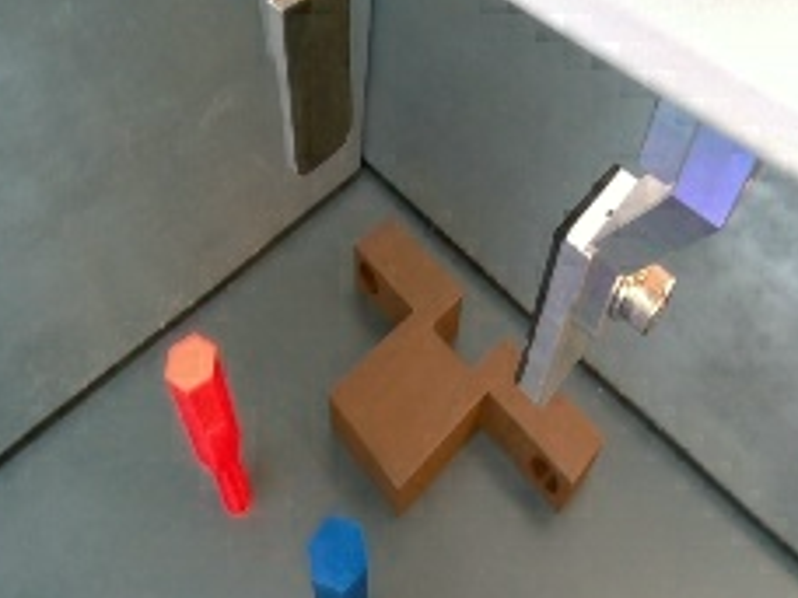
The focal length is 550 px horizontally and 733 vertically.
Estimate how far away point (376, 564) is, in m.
0.297
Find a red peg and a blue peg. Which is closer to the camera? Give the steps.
Red peg: pixel (211, 421), depth ~ 24.6 cm
Blue peg: pixel (341, 596), depth ~ 19.0 cm
Comparison: 19.0 < 24.6
Answer: blue peg
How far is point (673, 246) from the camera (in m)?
0.102
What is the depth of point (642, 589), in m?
0.292
